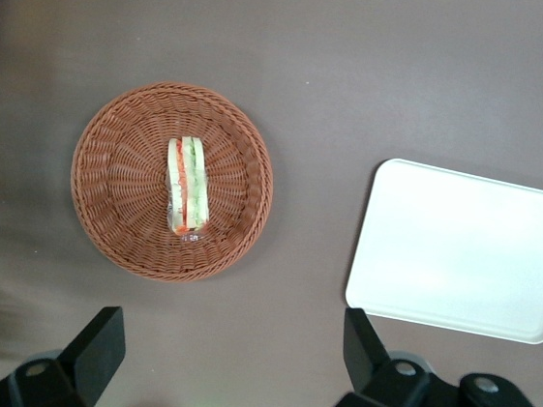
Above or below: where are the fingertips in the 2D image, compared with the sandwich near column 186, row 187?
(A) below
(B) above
A
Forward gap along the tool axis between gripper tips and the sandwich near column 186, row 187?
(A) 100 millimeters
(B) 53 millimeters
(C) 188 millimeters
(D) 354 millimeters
D
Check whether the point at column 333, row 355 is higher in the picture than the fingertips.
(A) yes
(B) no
B
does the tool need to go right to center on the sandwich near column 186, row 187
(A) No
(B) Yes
A
